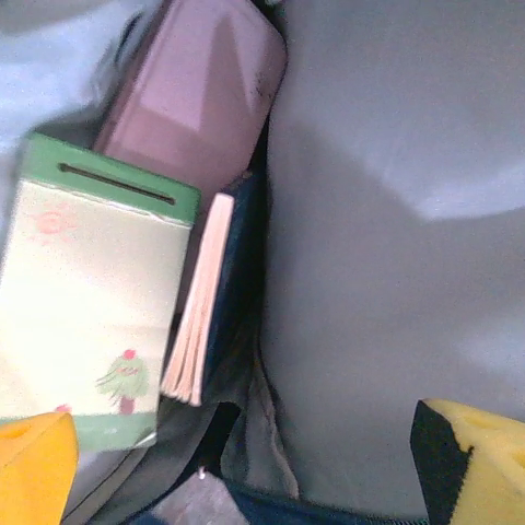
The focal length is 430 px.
1. I need to point straight at the bag seen at (429, 152). How much left/right, how much up/down? I need it in cm.
Right: 8.2cm, up: 3.4cm.
